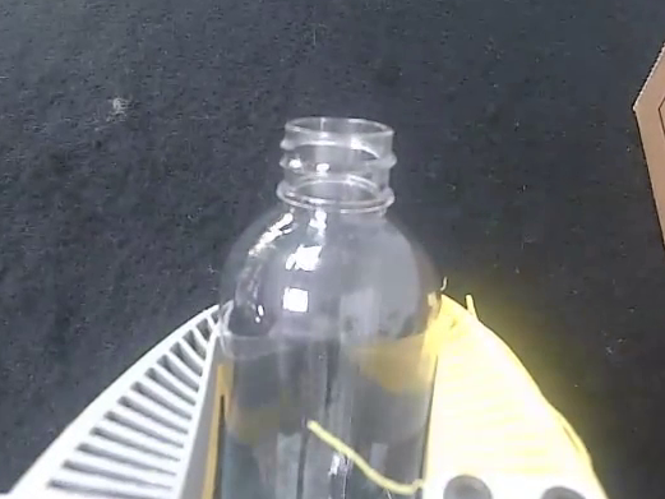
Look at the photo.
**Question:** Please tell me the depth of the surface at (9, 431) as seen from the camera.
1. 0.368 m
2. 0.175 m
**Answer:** 2.

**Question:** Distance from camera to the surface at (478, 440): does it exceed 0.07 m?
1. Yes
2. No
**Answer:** 1.

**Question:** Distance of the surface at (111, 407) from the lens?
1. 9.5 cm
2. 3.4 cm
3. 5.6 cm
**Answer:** 1.

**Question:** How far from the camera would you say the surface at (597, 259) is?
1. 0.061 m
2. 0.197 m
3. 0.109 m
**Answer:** 2.

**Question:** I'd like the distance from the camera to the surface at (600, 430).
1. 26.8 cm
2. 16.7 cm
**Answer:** 2.

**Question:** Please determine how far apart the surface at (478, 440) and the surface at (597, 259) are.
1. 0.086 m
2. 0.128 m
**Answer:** 2.

